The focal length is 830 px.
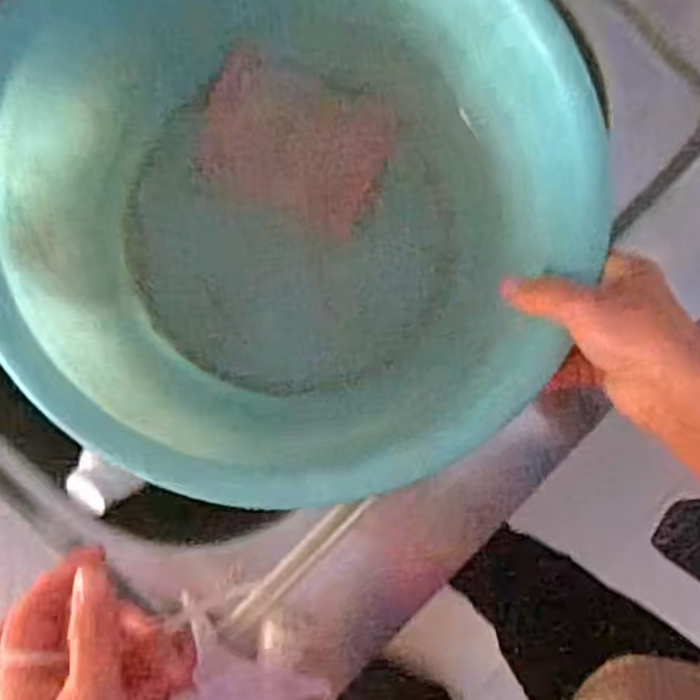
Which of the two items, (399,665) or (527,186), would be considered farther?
(399,665)

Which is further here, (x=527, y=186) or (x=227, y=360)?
(x=227, y=360)

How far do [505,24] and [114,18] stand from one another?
0.228m

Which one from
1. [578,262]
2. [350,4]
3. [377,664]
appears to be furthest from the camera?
[377,664]

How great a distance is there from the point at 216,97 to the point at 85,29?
8.7cm

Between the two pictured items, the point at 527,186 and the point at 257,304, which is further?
the point at 257,304

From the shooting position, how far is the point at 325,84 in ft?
1.816

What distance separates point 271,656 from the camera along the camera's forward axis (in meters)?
0.499

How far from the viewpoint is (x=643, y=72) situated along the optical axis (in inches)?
22.11

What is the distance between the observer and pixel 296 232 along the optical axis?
22.60 inches

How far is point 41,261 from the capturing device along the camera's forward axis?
485 millimetres

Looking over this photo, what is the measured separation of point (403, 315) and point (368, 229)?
6.4 centimetres

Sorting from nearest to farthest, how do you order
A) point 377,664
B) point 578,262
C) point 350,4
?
point 578,262 < point 350,4 < point 377,664

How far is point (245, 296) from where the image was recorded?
575 millimetres

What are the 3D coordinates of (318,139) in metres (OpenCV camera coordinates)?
(-0.021, -0.140, 0.564)

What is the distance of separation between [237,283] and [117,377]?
126mm

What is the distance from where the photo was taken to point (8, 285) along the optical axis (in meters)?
0.445

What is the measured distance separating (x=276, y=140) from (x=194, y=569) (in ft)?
0.970

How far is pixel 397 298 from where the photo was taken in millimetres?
579

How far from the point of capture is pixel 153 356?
1.722ft

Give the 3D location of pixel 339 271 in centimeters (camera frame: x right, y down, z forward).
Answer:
(-0.7, -5.4, 58.0)

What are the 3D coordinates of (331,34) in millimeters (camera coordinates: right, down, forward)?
(-11, -201, 542)

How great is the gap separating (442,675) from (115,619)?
979 millimetres
